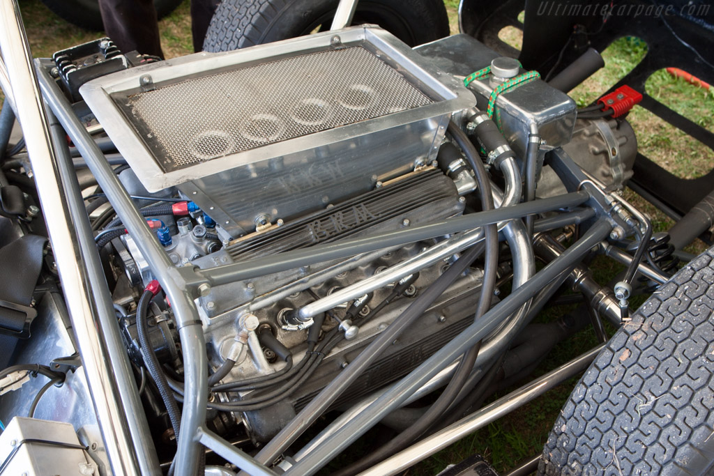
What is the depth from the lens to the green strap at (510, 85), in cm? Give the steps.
Opposite edges: (486, 113), (536, 71)
Real span parallel to the image plane ≈ 18.5 cm
Span in pixels = √((536 - 486)² + (113 - 71)²) = 65 px
Focal length ≈ 620 px
Distance from the camera = focal length · real span / span in pixels = 620 · 18.5 / 65 = 176.5 cm
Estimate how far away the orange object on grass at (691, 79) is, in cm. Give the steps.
Opposite edges: (666, 68), (709, 86)
Real span parallel to the image plane ≈ 24.0 cm
Span in pixels = √((709 - 666)² + (86 - 68)²) = 47 px
Distance from the camera = focal length · real span / span in pixels = 620 · 24.0 / 47 = 316.6 cm
